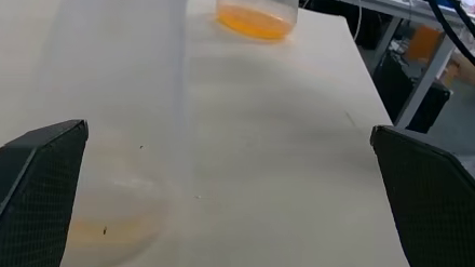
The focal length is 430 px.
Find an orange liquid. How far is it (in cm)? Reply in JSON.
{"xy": [255, 23], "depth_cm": 52.4}
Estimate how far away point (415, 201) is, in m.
0.083
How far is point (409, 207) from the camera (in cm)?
8.5
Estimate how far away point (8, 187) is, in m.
0.065
